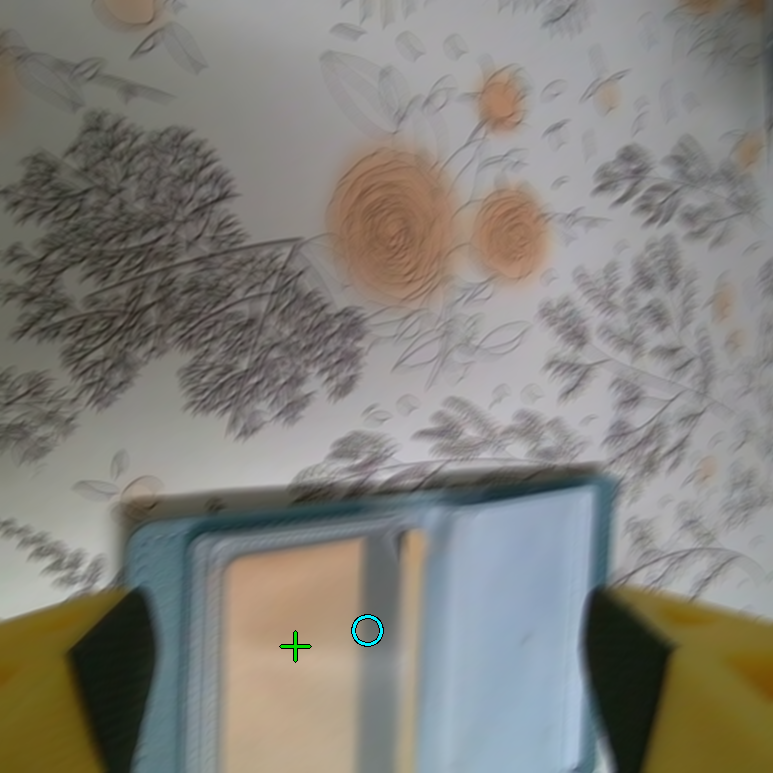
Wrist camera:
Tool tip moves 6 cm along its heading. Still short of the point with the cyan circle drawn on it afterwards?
no
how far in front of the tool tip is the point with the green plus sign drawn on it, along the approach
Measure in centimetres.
3.5 cm
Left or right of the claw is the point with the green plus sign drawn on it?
left
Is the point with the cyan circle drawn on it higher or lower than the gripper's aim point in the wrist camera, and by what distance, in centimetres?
down by 5.1 cm
